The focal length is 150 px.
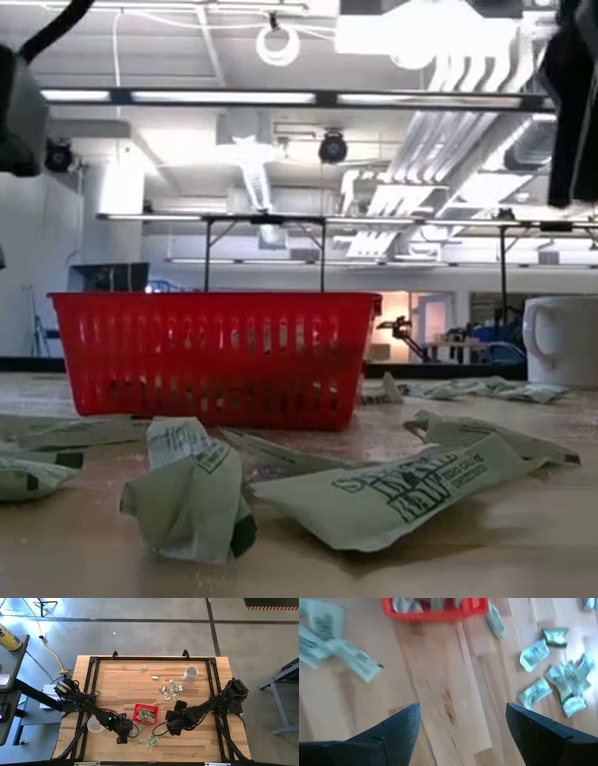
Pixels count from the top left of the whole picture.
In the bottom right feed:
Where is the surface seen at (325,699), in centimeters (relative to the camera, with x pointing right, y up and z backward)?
(-15.4, -2.1, -18.5)

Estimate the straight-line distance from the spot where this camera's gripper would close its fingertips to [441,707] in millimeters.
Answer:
113

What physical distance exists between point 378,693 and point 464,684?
0.392 feet

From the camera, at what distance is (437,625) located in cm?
21.7

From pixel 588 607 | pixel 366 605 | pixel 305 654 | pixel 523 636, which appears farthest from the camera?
pixel 588 607

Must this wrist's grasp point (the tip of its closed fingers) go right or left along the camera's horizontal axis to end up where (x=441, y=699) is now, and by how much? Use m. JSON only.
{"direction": "left", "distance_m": 0.023}

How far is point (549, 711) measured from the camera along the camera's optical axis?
0.262 metres

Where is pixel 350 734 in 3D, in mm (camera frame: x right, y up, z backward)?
(-128, -67, -191)

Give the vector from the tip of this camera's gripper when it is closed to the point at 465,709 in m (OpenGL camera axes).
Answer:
(0.012, -0.022, -0.118)

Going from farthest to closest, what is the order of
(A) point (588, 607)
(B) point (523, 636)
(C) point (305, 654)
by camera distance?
(A) point (588, 607), (B) point (523, 636), (C) point (305, 654)

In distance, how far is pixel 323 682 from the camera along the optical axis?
184 millimetres

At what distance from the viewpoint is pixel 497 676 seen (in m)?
0.239

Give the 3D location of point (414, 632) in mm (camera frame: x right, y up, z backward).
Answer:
(-50, 69, -210)

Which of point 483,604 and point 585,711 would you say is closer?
point 483,604

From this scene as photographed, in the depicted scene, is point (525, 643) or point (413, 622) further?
point (525, 643)

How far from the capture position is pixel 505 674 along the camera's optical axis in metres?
0.242

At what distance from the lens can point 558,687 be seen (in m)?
0.259

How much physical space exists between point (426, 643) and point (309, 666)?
144mm

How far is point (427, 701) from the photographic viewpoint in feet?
0.702

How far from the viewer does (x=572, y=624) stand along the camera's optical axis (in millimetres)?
273

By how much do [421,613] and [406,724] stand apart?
12.7 centimetres

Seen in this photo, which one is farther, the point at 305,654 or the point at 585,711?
the point at 585,711

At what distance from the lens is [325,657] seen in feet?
0.590

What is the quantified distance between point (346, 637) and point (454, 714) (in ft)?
0.572

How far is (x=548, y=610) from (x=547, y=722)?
10.49 inches

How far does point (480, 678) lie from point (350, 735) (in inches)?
7.56

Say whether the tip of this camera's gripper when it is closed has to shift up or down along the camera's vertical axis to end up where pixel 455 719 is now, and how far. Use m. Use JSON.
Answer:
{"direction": "down", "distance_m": 0.036}
